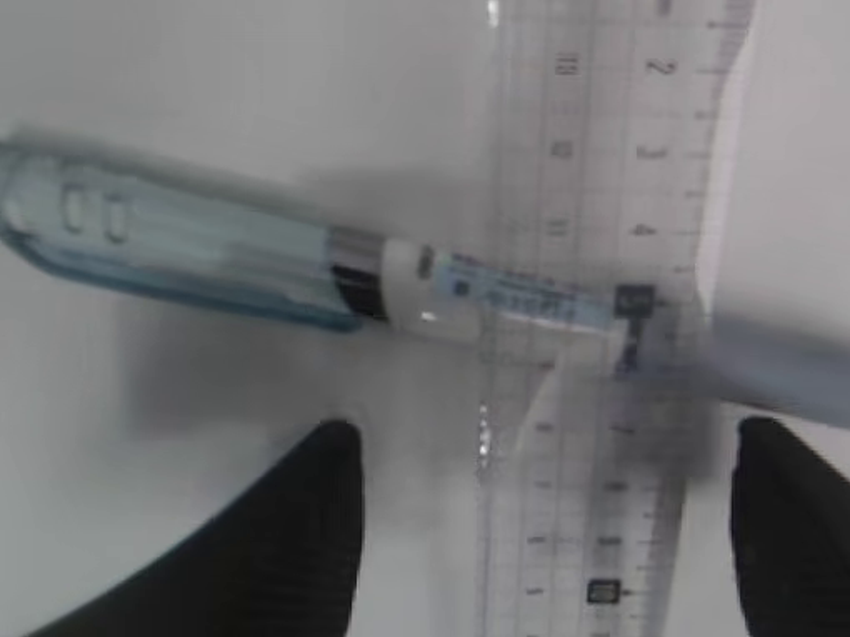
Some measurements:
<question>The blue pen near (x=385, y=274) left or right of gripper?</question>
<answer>left</answer>
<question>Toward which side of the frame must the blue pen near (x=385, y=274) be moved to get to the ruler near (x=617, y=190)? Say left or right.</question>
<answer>right</answer>
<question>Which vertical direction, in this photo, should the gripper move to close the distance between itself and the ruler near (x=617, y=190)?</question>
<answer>up</answer>
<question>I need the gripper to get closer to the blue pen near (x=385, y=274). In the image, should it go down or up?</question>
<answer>up</answer>
